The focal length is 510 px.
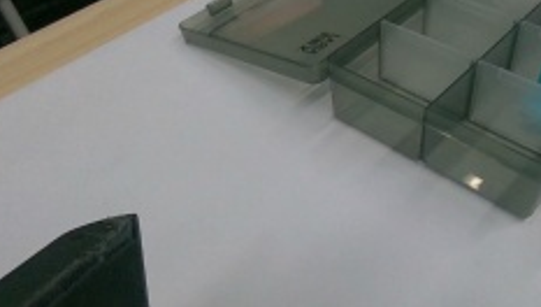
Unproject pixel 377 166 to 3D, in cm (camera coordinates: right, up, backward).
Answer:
(5.9, -0.7, -27.3)

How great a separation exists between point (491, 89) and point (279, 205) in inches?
5.06

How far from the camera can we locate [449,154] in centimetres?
24.5

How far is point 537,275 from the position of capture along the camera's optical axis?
214 millimetres

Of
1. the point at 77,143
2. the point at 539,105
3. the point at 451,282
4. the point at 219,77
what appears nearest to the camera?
the point at 451,282

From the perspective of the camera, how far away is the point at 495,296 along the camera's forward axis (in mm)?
210

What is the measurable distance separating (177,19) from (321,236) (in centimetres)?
22.8

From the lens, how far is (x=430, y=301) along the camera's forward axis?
0.214 metres

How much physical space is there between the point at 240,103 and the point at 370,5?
5.25 inches

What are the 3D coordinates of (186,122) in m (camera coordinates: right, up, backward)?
(-0.049, 0.018, -0.320)

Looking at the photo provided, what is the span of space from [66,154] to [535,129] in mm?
264

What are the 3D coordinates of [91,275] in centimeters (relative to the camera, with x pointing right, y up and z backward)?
(-2.5, -1.7, -7.4)

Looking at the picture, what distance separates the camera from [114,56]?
378 millimetres

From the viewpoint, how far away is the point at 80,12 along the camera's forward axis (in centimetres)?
47.2

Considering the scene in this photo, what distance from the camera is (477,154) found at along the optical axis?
226mm

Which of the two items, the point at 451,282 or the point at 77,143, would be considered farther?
the point at 77,143

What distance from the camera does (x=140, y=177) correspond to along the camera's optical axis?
292 millimetres

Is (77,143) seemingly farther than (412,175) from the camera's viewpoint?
Yes

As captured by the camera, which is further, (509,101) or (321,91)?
(321,91)

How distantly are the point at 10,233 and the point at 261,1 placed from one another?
0.774 ft

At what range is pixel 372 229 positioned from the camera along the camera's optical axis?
245mm

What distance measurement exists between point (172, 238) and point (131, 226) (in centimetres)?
17.9

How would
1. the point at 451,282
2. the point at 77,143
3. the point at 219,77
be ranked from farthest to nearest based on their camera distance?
the point at 219,77 > the point at 77,143 > the point at 451,282
